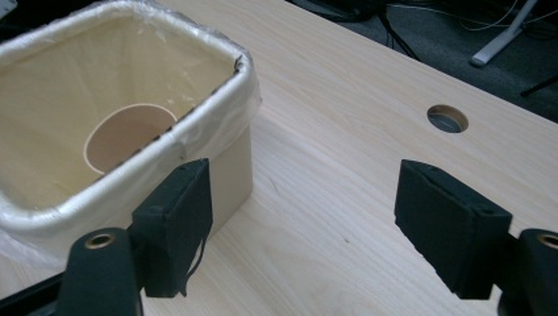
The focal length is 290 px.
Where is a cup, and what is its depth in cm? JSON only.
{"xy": [128, 134], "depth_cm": 24.0}
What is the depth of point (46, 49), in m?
0.210
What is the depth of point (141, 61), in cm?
26.5
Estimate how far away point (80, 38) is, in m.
0.225
